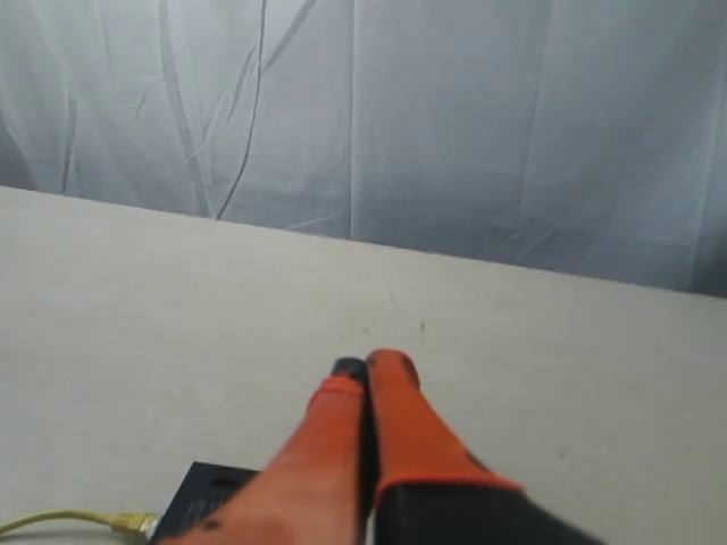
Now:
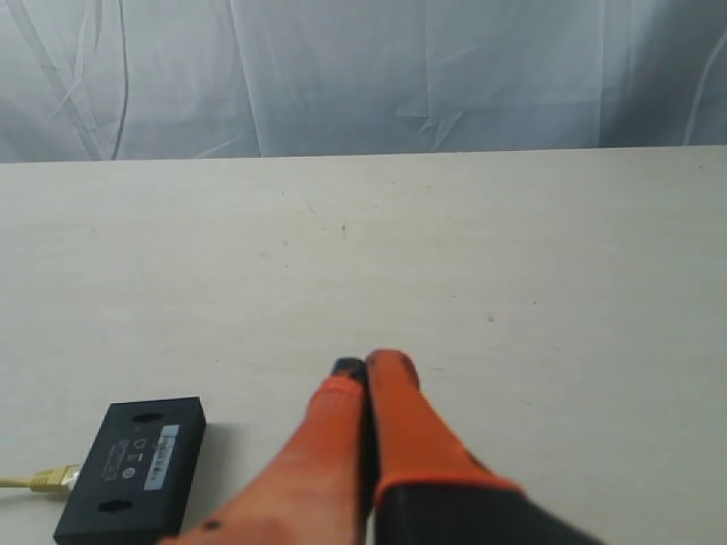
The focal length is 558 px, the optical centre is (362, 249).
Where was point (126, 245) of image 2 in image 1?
[223, 305]
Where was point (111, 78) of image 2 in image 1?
[235, 147]
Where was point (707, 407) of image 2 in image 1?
out of view
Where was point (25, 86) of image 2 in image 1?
[159, 141]
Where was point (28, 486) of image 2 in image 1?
[109, 524]
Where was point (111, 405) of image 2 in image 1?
[194, 463]
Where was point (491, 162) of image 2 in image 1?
[575, 288]
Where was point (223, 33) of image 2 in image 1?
[341, 125]
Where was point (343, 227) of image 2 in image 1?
[423, 326]
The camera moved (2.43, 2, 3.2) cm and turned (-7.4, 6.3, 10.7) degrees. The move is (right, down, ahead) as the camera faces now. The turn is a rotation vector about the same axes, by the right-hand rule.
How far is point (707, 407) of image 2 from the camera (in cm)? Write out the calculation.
Match in image 1: out of view, so can't triangulate
Estimated depth ≈ 33.8 cm
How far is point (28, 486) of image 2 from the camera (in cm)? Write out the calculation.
Match in image 1: (109, 524)
Lens distortion: small
With the camera's turn undone = (109, 524) rotated by (7.4, -6.3, -10.7) degrees = (99, 497)
Disparity in x = 99 - 28 = 71 px
Pixels from centre = 99 - 362 = -263 px
Depth = (focal length * move right - pixels from centre * move ahead) / disparity = (558 * 2.43 - (-263) * 3.2) / 71 = (1355.94 - (-841.6)) / 71 = 2197.54 / 71 = 31.0 cm
